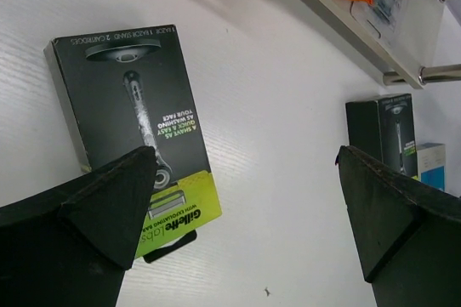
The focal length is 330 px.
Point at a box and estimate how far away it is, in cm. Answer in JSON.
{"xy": [381, 126], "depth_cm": 46.7}
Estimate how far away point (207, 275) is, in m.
0.363
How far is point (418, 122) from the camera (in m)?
0.636
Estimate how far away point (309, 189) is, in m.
0.457
